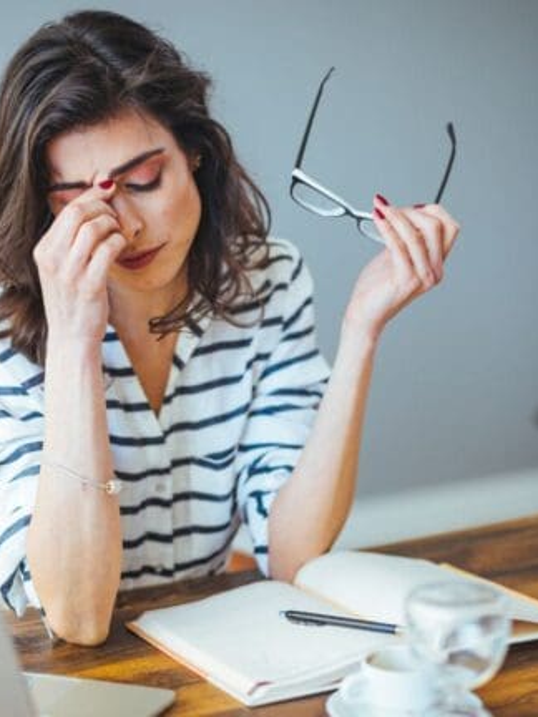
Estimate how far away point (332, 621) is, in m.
1.398
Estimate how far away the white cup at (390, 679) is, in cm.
117.6
